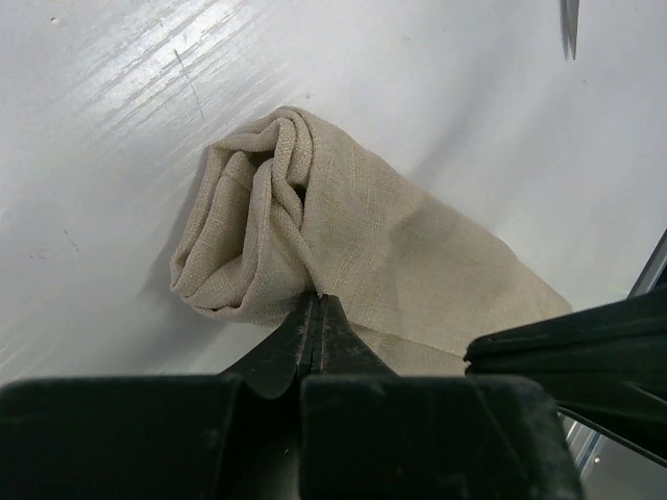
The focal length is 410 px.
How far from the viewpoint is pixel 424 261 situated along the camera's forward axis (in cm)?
20.6

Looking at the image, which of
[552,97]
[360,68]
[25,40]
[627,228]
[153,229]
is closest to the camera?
[25,40]

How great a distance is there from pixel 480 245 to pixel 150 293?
6.93 inches

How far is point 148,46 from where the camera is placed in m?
0.129

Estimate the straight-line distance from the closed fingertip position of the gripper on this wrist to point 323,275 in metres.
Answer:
0.011

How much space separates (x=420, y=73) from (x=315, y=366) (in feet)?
0.545

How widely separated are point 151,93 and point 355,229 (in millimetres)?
86

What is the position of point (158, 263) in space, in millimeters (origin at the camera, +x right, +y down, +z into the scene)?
(-63, 3, 143)

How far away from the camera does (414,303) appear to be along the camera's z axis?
207 mm

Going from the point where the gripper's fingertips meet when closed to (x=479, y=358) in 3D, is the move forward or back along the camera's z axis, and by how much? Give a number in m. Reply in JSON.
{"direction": "back", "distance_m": 0.036}

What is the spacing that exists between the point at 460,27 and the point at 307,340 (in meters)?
0.189

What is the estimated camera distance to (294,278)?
13.9 cm

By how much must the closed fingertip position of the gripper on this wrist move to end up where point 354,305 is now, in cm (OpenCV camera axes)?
(1.4, 0.5, 2.5)

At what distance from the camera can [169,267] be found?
5.72 inches

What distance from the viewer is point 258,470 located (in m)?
0.054

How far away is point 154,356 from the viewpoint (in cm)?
14.8

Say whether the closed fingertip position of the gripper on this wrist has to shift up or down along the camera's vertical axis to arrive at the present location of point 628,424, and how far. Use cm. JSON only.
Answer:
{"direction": "down", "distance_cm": 3.2}

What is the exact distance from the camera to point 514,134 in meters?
0.251

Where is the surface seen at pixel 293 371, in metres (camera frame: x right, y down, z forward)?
(-0.008, 0.022, 0.078)

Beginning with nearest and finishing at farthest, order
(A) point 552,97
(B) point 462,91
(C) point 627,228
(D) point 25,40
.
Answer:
(D) point 25,40 → (B) point 462,91 → (A) point 552,97 → (C) point 627,228

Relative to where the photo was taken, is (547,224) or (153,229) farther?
(547,224)

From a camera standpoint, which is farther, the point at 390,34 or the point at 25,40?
the point at 390,34

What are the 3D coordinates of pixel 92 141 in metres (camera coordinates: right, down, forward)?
(-0.076, -0.035, 0.125)

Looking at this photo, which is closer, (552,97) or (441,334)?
(441,334)

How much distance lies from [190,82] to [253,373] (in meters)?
0.108

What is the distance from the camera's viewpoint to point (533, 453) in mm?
30

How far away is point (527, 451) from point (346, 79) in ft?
0.558
